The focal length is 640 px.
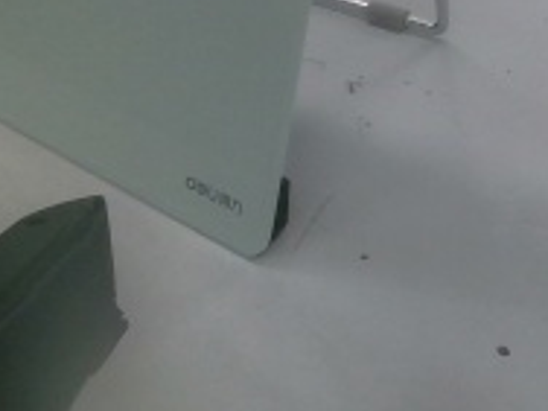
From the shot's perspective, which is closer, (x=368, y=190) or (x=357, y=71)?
(x=368, y=190)

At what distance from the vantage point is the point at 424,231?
0.188 m

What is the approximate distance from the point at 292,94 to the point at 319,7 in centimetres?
15.9

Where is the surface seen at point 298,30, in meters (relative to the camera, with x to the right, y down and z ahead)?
(0.006, -0.043, 0.153)

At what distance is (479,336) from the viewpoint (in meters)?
0.160

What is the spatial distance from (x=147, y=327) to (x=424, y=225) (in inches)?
3.34

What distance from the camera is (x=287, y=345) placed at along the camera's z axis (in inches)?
6.44

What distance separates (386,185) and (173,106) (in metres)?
0.072

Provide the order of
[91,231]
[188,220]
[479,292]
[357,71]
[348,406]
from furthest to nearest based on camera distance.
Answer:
[357,71]
[188,220]
[479,292]
[348,406]
[91,231]

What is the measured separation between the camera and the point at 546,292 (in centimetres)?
16.7

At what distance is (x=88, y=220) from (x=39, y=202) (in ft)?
0.488

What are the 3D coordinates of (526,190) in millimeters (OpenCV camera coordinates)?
(82, -5, 198)

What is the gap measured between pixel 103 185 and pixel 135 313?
5.7 centimetres

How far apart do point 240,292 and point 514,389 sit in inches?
2.97

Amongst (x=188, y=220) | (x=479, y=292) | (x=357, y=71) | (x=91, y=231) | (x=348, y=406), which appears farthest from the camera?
(x=357, y=71)

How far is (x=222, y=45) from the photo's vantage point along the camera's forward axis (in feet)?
0.555

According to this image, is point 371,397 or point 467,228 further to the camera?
point 467,228

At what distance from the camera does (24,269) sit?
0.065 meters

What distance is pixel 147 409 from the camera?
0.507ft

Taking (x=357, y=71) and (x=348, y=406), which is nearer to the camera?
(x=348, y=406)

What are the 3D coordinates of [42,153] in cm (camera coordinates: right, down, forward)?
(-8.1, -1.9, 23.2)

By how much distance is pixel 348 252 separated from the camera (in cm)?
18.5

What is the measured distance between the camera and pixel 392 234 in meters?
0.189
